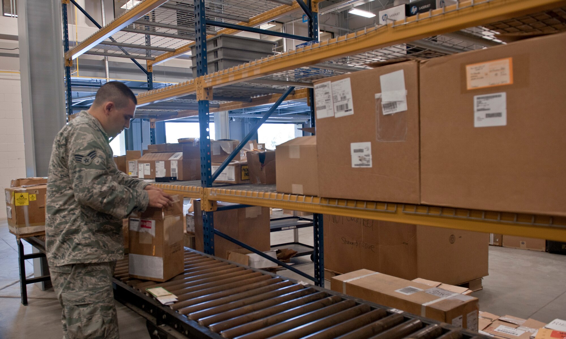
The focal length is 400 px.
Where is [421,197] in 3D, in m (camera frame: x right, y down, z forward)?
(0.53, 0.11, 1.51)

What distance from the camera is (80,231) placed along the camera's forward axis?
82.9 inches

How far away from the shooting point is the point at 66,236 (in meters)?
2.10

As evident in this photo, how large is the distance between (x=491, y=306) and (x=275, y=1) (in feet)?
12.0

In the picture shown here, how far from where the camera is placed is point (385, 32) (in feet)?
5.23

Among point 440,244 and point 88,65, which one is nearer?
point 440,244

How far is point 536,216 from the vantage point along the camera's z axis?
49.1 inches

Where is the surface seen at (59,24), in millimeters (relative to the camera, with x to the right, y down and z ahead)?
(-2835, -1838, 5043)

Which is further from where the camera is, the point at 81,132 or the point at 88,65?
the point at 88,65

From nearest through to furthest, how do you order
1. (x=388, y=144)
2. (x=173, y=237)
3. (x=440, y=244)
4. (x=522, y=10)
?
1. (x=522, y=10)
2. (x=388, y=144)
3. (x=173, y=237)
4. (x=440, y=244)

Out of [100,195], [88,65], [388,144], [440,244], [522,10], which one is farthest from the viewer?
[88,65]

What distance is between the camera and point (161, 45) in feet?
17.8

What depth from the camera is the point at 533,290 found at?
438 cm

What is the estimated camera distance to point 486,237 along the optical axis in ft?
15.0

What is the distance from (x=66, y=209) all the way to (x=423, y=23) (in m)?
1.95

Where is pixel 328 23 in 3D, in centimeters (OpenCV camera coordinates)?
(143, -457, 1244)

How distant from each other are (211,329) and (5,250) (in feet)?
21.9

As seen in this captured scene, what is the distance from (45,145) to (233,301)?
4058 millimetres

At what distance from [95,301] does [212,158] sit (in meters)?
1.99

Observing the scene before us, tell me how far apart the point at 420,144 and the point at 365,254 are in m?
3.01

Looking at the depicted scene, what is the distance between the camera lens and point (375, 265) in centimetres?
422

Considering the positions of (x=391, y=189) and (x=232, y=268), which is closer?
(x=391, y=189)

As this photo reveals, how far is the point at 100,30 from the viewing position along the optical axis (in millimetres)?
4422
